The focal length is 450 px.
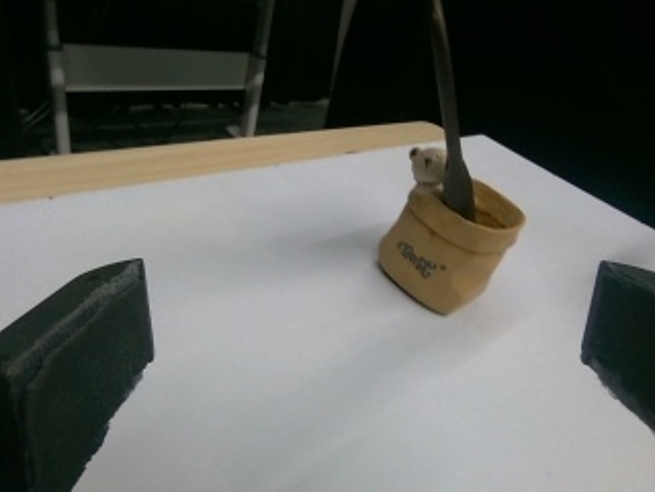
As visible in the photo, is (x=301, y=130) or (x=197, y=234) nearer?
(x=197, y=234)

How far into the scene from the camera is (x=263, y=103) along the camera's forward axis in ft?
7.782

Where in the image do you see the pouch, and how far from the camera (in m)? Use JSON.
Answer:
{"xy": [447, 251], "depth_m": 0.290}

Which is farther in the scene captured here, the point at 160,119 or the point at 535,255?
the point at 160,119

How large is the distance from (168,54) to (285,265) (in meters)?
1.540

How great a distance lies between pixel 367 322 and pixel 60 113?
4.877 feet

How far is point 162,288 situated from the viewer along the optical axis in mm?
275

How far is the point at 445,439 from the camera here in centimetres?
23.8

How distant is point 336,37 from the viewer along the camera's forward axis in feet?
7.938

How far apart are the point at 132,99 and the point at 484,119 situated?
4.855 feet

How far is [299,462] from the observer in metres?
0.209

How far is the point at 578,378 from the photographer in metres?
0.302

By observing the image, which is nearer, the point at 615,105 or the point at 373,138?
the point at 373,138

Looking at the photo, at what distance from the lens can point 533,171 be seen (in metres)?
0.612

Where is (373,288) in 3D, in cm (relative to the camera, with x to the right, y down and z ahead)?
(3.4, 3.1, 32.5)

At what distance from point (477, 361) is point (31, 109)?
1847 millimetres

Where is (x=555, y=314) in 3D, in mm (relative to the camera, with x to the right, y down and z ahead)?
(183, 55, 355)

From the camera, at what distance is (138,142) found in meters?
1.766
